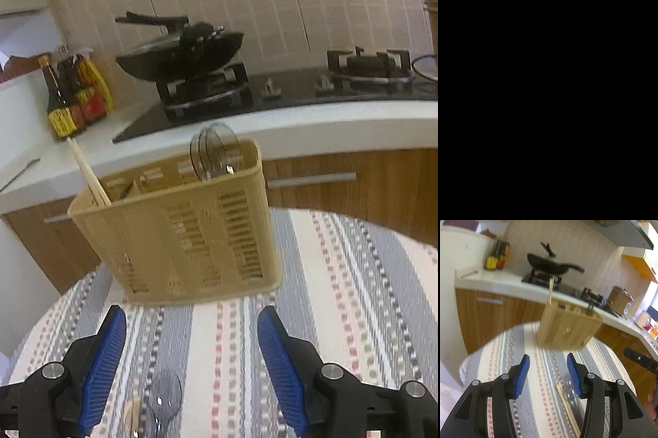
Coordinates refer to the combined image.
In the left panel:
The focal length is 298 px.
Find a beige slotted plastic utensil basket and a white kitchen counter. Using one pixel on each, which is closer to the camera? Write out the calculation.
Beige slotted plastic utensil basket: at (190, 237), depth: about 26.7 cm
White kitchen counter: at (340, 121), depth: about 34.7 cm
Comparison: 26.7 < 34.7
Closer to the camera: beige slotted plastic utensil basket
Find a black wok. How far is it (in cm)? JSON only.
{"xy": [180, 56], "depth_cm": 50.3}
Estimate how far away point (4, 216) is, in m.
0.64
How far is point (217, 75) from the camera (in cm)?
62.3
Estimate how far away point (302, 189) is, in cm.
43.9
